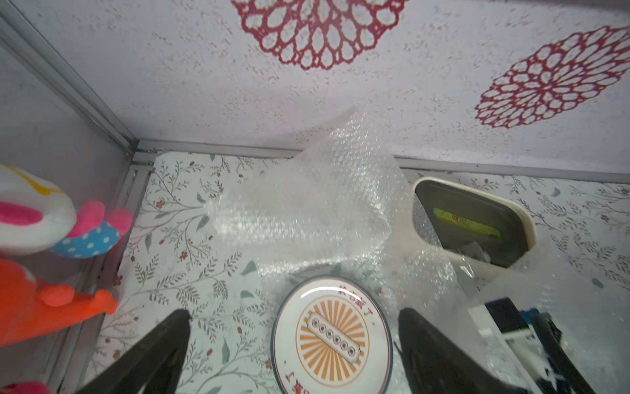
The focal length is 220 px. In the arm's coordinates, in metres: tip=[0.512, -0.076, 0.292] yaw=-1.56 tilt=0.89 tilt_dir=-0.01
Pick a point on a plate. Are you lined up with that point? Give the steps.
Plate: at (331, 338)
Where the gripper would land if lowered straight down: (296, 305)
Offset right in the picture ≈ 0.053 m
Offset up in the picture ≈ -0.044 m
Picture right, in the arm's axes = (cos(yaw), sin(yaw)) = (cos(-1.56), sin(-1.56)) = (0.011, -1.000)
Picture up, in the arm's axes = (-sin(yaw), cos(yaw)) = (1.000, 0.011)
Move = offset right · picture right + offset up · picture up = 0.053 · (0.011, -1.000) + (-0.044) · (1.000, 0.011) = (-0.043, -0.053) m
Target = tip + move = (0.512, -0.076) + (-0.043, -0.053) = (0.469, -0.129) m
Length of the move = √((-0.043)² + (-0.053)²) = 0.068 m
Lined up (within 0.02 m)? 0.068 ≥ 0.02, so no
